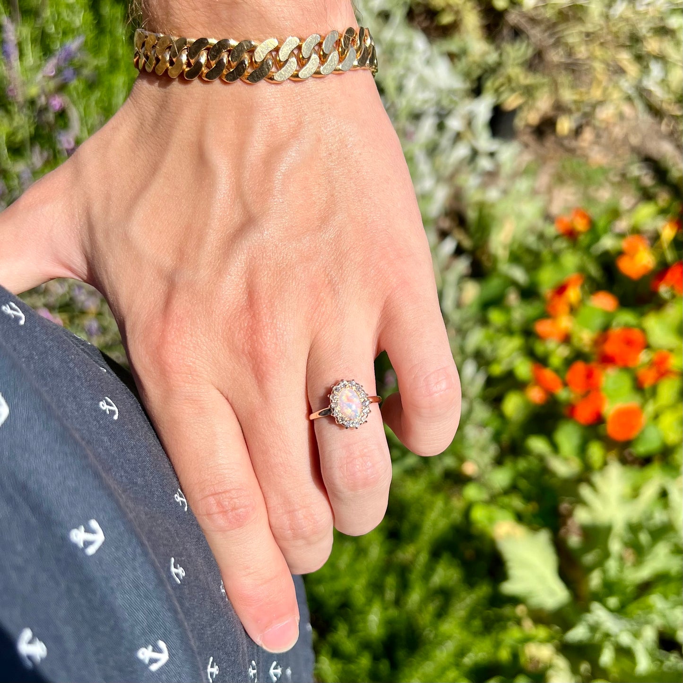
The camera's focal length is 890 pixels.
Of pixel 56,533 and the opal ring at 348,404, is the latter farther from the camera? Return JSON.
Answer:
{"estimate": true}
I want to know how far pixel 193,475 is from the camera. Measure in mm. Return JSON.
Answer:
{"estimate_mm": 238}
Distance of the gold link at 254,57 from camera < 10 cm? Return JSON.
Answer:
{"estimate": false}
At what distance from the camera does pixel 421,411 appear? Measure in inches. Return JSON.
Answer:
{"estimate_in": 9.5}
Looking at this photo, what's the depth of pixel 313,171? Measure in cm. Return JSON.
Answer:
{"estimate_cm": 24.6}
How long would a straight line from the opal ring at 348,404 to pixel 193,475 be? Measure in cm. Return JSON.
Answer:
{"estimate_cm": 4.6}
